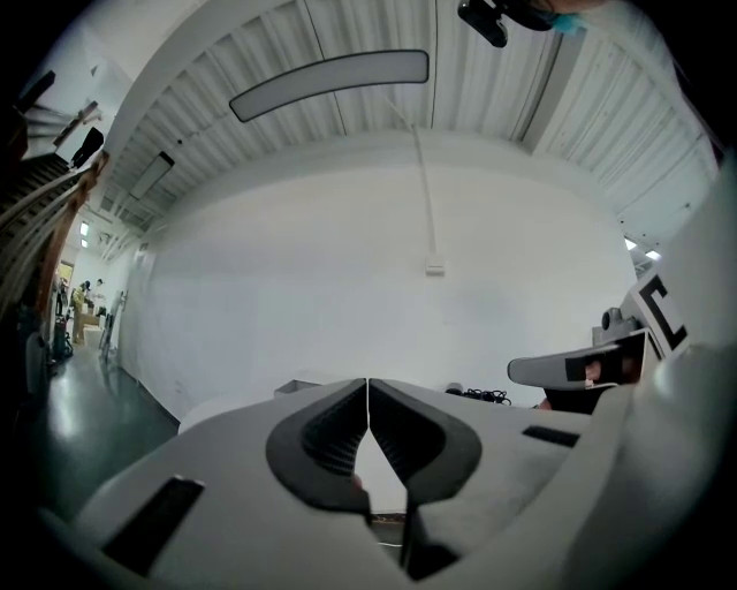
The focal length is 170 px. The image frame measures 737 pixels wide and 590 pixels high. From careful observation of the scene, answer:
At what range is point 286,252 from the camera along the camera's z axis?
0.927 meters

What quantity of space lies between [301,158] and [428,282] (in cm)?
138.4

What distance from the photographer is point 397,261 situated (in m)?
0.827

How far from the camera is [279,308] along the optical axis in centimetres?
85.1

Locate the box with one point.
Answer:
[303, 385]

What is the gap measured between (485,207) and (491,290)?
1.653 feet

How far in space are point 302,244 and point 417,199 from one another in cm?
70.0

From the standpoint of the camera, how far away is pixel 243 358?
81.5 cm

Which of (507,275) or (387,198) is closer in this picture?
(507,275)

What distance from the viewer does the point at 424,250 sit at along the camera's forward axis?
821mm

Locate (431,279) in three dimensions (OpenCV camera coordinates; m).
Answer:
(0.290, -0.073, 0.784)

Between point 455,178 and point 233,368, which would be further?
point 455,178

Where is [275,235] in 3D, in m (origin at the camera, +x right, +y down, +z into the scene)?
(-0.576, -0.368, 0.970)

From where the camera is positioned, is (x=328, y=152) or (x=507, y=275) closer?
(x=507, y=275)

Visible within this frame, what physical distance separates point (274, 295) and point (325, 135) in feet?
4.655

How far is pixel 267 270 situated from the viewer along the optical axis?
36.11 inches

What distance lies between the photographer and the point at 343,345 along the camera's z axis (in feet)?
2.518

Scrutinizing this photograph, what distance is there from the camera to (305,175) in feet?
3.517
